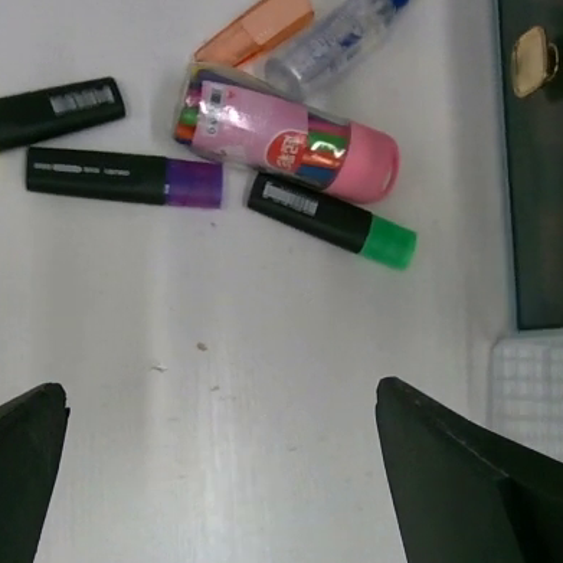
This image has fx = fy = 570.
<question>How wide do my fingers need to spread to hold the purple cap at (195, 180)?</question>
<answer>3.0 cm</answer>
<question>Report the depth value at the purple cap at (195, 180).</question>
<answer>30.9 cm</answer>
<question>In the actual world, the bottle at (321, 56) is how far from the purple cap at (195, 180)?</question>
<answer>10.4 cm</answer>
